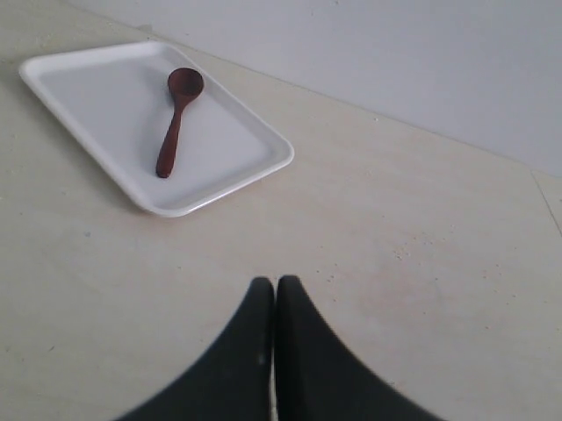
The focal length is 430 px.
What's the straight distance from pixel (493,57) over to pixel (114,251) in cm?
50.2
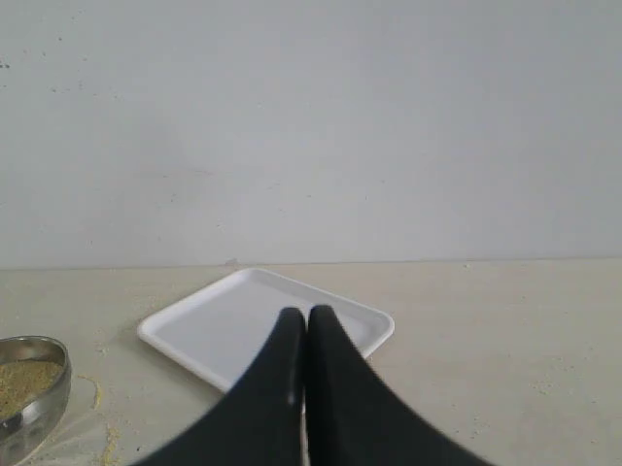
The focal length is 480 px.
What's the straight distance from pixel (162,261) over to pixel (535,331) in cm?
52.4
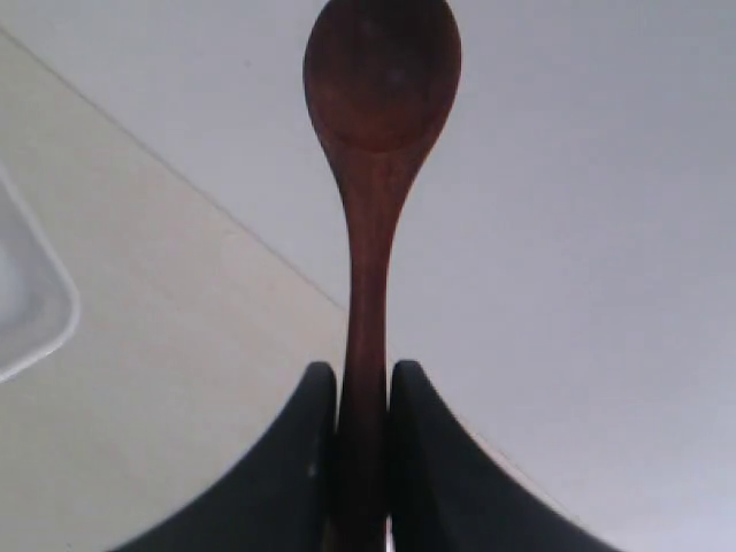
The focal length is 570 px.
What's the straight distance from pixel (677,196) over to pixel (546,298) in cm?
17.1
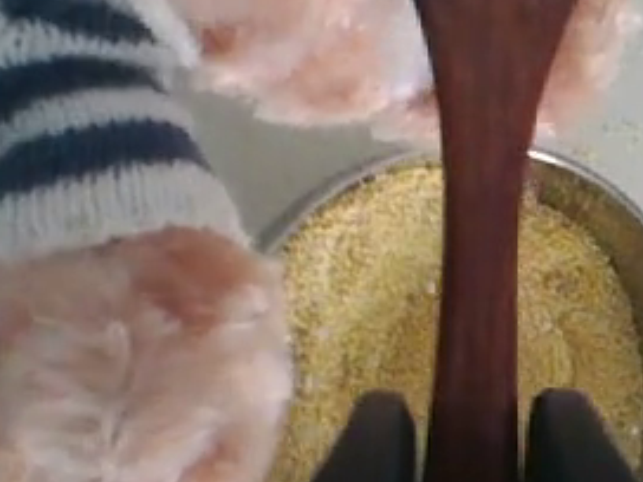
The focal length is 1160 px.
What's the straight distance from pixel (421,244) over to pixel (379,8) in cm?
12.2
